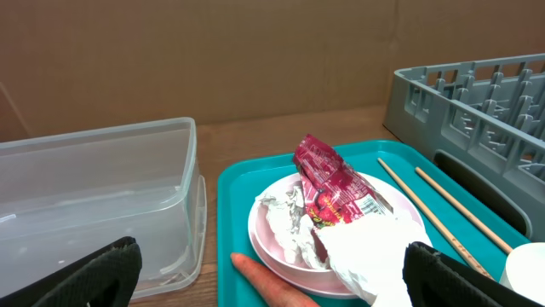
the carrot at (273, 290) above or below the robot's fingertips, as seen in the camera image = below
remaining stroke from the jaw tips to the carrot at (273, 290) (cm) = 9
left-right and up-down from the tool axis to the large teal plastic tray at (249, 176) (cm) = 4 left and 14 down
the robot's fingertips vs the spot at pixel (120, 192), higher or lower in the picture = lower
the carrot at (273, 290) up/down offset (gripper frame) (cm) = 13 down
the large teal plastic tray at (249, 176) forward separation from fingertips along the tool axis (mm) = 296
